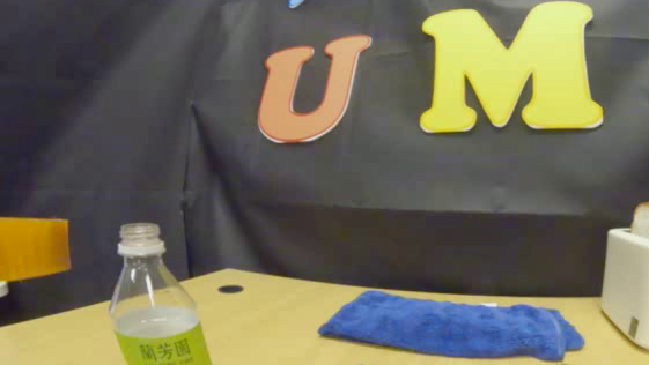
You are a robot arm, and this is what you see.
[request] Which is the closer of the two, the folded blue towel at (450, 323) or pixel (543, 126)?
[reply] the folded blue towel at (450, 323)
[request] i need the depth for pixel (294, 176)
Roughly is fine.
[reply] about 912 mm
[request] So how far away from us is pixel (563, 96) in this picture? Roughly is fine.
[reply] about 569 mm
